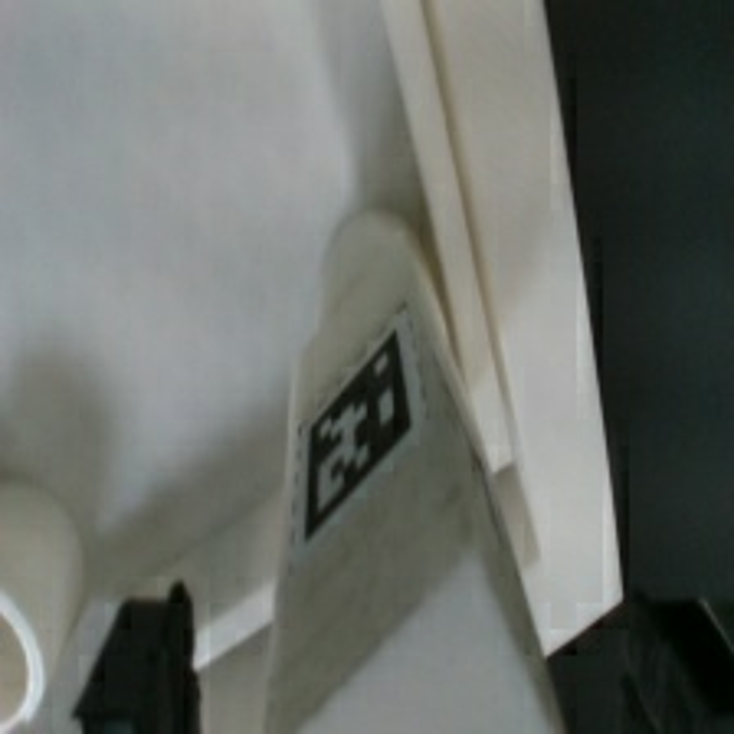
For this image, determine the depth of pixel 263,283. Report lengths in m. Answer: approx. 0.140 m
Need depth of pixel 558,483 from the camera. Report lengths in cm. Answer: approx. 13.1 cm
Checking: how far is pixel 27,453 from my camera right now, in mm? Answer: approx. 147 mm
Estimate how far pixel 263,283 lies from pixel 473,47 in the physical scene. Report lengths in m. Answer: approx. 0.066 m
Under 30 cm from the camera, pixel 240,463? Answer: yep
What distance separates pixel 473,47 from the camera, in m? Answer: approx. 0.105 m
